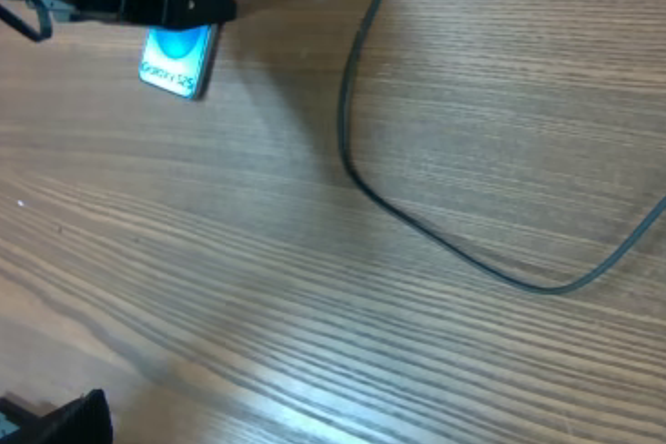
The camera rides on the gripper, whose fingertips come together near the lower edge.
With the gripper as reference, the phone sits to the left.
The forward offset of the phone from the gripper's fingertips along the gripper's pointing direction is 399 millimeters.
